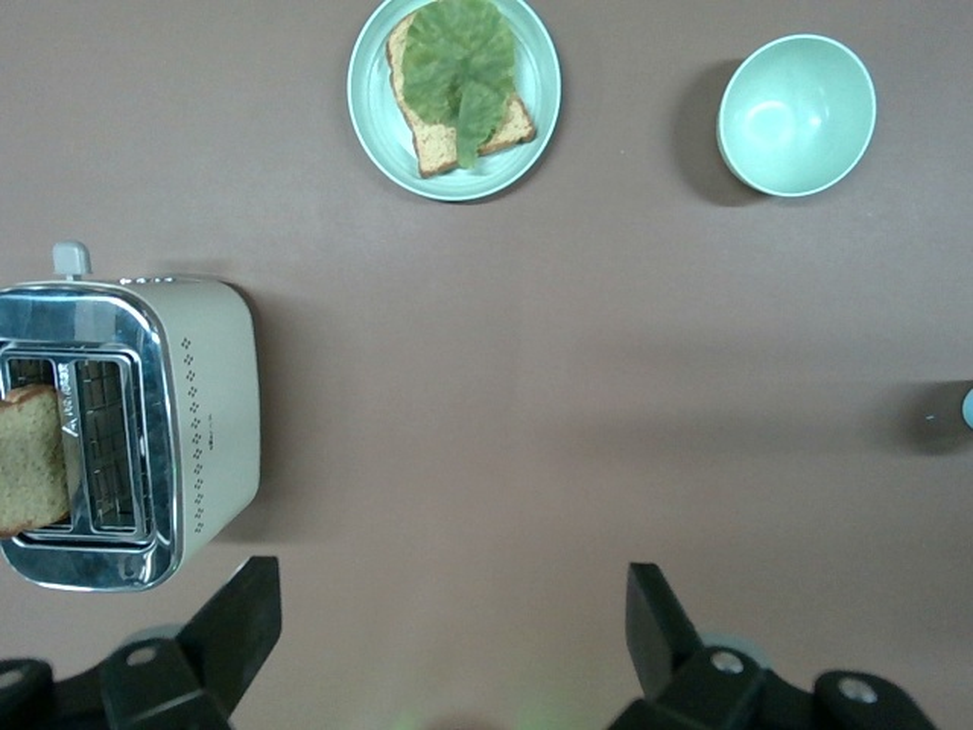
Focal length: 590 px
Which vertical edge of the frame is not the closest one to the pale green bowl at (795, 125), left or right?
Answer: Left.
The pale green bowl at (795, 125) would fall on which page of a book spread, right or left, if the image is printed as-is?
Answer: Right.
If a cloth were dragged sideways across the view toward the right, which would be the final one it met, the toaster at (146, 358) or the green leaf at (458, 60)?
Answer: The green leaf.
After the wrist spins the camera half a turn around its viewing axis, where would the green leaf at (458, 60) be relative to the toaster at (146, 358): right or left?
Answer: Left.
